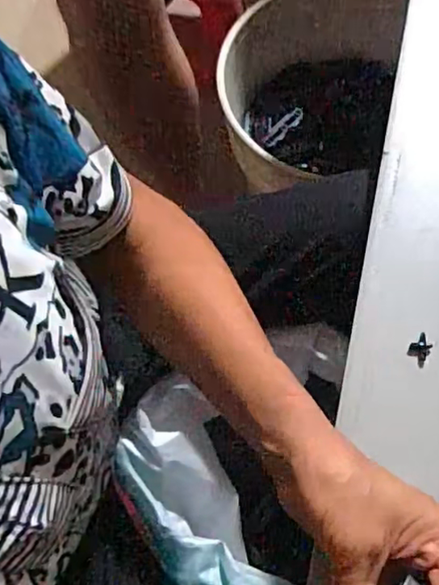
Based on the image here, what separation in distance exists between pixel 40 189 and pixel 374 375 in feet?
0.706

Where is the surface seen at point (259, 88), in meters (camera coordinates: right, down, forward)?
(0.068, -0.276, 0.835)

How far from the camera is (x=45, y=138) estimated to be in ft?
0.972

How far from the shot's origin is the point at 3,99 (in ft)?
0.904

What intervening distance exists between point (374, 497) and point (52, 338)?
0.165m

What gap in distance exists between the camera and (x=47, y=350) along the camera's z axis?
253mm

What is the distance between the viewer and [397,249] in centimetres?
38.3

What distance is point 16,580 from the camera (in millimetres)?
265

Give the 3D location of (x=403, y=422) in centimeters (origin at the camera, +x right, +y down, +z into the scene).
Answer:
(12.1, 8.6, 34.0)

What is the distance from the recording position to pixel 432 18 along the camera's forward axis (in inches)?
17.60

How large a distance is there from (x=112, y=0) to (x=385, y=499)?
2.112ft

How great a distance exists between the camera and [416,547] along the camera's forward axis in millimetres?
246

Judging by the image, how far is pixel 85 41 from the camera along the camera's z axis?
772mm

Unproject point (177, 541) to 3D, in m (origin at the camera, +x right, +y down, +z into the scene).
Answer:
(-0.034, 0.226, 0.492)

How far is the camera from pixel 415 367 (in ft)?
1.134
